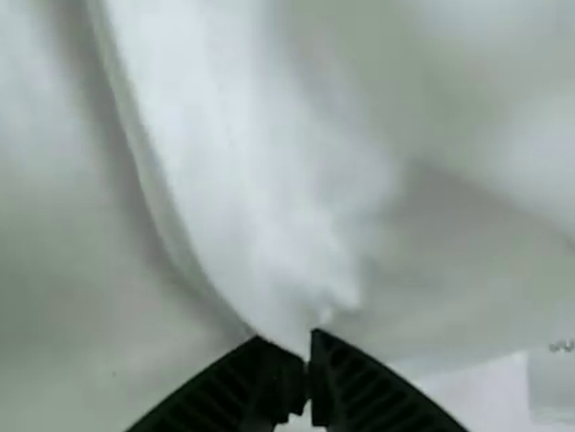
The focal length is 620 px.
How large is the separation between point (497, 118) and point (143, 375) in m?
0.087

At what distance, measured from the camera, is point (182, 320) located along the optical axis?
0.126 meters

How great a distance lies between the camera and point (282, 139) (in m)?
0.114

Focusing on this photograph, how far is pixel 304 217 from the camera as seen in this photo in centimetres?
11.9

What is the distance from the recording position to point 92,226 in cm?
11.9

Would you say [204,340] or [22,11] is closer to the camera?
[22,11]

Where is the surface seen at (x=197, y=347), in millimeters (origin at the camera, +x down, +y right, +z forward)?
(27, -18, 128)

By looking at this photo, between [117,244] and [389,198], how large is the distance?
0.172 feet

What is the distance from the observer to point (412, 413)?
3.94 inches

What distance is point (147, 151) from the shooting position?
0.110 meters

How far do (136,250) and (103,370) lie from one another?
0.095ft

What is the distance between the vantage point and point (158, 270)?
12.1cm

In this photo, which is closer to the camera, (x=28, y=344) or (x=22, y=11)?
(x=22, y=11)

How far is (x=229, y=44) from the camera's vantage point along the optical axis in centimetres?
10.8

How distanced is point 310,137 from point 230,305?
3.6cm

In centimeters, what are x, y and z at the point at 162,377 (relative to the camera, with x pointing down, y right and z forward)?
(3.4, -2.6, 13.1)

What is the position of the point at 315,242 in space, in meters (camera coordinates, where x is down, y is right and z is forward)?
(0.005, 0.005, 0.121)

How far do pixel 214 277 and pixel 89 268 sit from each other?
0.024 meters

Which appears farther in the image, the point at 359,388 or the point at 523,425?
the point at 523,425

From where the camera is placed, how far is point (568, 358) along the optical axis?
126mm
